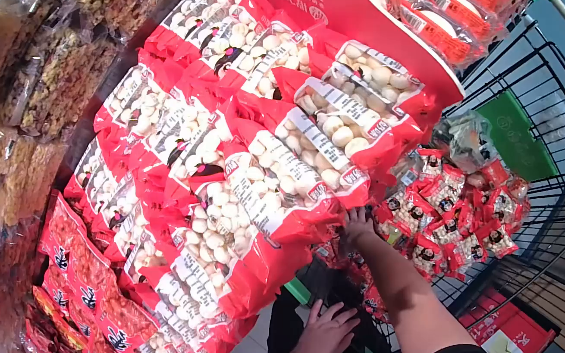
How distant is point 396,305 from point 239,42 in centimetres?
41.2

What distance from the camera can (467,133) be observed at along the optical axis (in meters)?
0.552

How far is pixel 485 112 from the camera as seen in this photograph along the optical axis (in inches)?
20.98

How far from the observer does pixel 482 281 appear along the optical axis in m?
0.953

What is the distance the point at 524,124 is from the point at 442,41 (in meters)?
0.533

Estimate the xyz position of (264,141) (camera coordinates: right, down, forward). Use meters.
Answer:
(-0.013, -0.025, 0.185)

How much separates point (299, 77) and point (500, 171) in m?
0.641

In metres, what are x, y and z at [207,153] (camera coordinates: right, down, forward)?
(-0.063, -0.020, 0.218)

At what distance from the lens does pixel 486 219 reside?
521mm

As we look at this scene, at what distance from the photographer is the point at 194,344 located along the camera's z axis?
19.0 cm

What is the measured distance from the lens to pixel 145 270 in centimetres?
20.4

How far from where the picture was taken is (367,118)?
0.160 m

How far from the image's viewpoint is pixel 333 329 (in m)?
0.446

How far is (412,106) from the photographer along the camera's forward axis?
152 mm

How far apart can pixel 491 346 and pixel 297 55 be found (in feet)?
3.833

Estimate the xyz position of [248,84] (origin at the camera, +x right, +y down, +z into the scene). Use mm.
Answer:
(-28, -71, 195)
